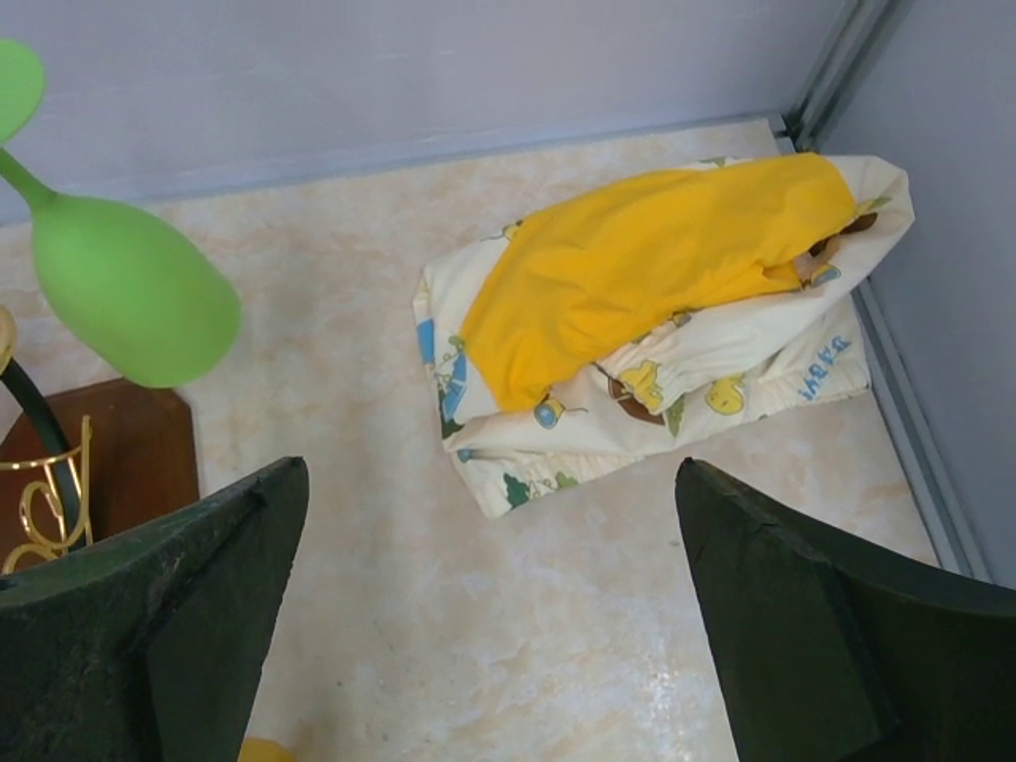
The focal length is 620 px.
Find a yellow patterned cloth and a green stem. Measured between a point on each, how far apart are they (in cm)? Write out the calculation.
Yellow patterned cloth: pixel (600, 265), depth ≈ 43.5 cm
Green stem: pixel (34, 191), depth ≈ 27.0 cm
Gap across the image ≈ 27.3 cm
Depth gap = 43.5 - 27.0 = 16.5 cm
Straight-line distance = √(gap across the image² + depth gap²) = √(27.3² + 16.5²) = 31.9 cm
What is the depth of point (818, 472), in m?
0.434
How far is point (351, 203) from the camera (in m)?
0.522
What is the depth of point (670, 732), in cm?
38.0
